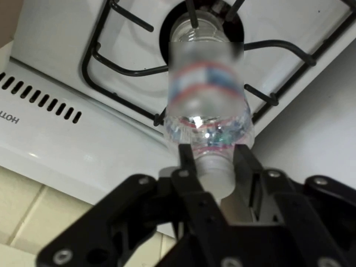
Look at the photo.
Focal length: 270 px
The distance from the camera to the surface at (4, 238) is 0.26 meters.
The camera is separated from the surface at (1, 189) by 0.30 meters.
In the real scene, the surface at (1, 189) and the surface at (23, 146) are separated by 0.06 meters, point to point.
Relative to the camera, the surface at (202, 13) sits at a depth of 0.30 meters.
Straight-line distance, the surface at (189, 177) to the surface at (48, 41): 0.28 meters.
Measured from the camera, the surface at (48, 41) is 0.32 meters away.
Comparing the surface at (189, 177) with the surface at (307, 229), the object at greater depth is the surface at (189, 177).
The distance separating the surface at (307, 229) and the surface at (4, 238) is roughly 0.29 meters.
